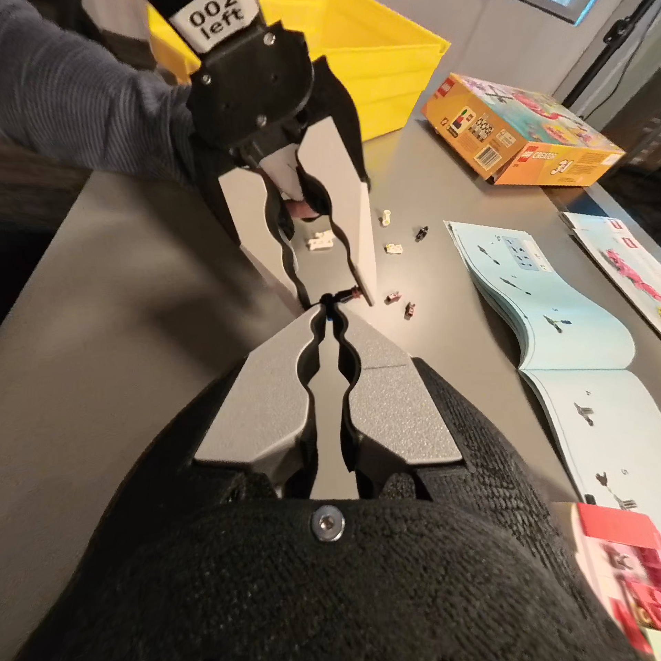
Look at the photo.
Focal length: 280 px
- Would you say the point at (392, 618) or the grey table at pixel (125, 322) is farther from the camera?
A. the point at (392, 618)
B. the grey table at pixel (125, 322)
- B. the grey table at pixel (125, 322)
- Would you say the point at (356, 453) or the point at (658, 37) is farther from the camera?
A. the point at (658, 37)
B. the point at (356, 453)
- A. the point at (658, 37)
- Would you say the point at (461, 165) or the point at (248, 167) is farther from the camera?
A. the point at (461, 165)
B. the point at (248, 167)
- A. the point at (461, 165)
